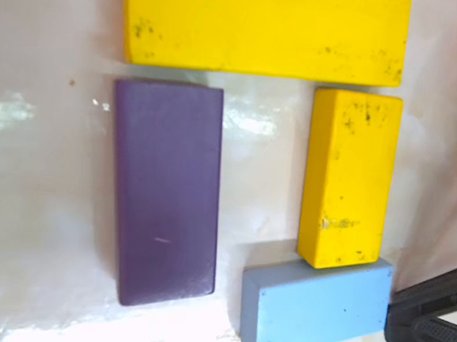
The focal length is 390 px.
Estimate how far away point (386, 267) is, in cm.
15.5
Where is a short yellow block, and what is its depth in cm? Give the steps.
Pixel: (356, 121)
Edge pixels: (336, 266), (360, 92)
Apparent span = √((360 - 336)² + (266 - 92)²) = 176 px
Real span ≈ 5.8 cm
Distance from the camera = focal length × real span / apparent span = 390 × 5.8 / 176 = 12.9 cm
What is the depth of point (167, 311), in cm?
13.3
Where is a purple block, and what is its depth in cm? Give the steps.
Pixel: (168, 114)
Edge pixels: (169, 82), (169, 299)
Apparent span = 299 - 82 = 217 px
Real span ≈ 5.9 cm
Distance from the camera = focal length × real span / apparent span = 390 × 5.9 / 217 = 10.6 cm
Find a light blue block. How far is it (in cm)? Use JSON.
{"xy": [306, 308], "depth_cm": 14.1}
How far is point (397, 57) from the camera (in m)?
0.13
